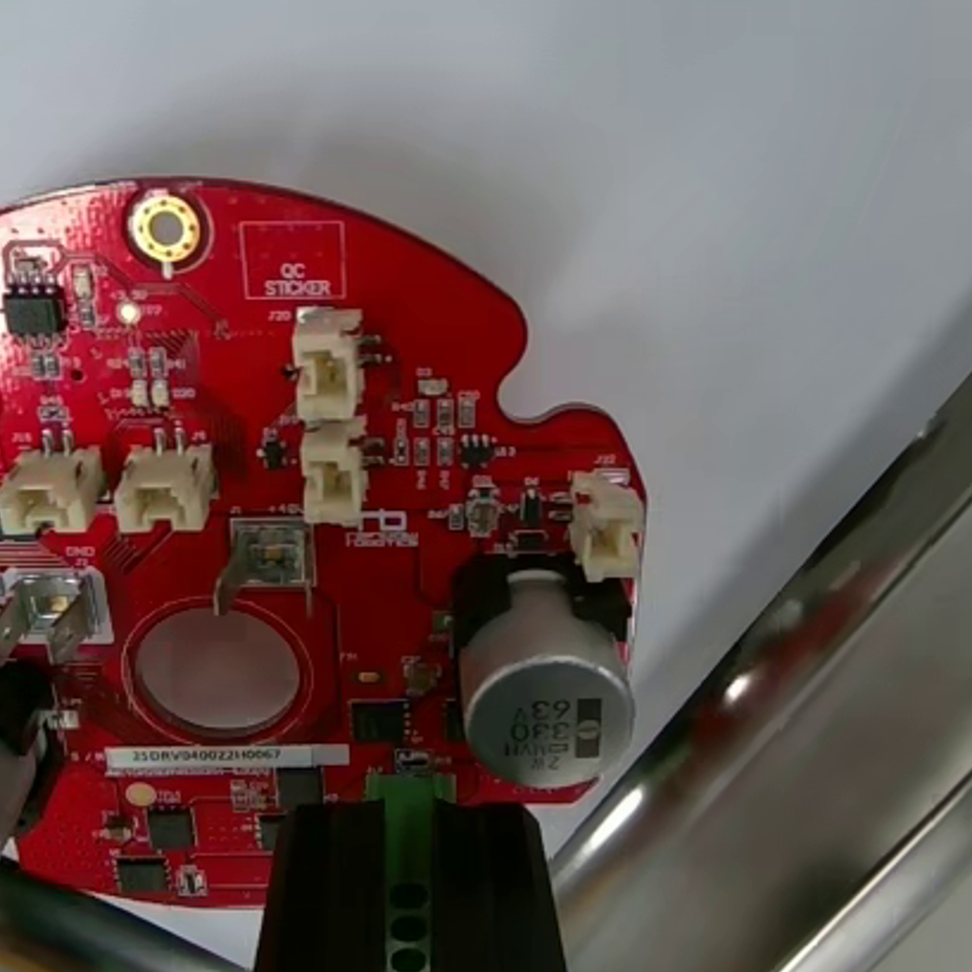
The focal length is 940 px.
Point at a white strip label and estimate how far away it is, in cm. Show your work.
Pixel: (117, 759)
Edge pixels: (108, 761), (348, 757)
Apparent size = sqrt((348 - 108)^2 + (761 - 757)^2) = 240 px
Physical size: about 3.0 cm
Depth = focal length * physical size / apparent size = 940 * 3.0 / 240 = 11.8 cm
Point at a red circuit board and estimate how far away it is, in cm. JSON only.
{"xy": [436, 352], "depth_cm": 10.0}
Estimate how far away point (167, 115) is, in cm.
10.3
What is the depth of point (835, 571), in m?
0.13
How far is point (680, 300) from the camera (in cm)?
11.6
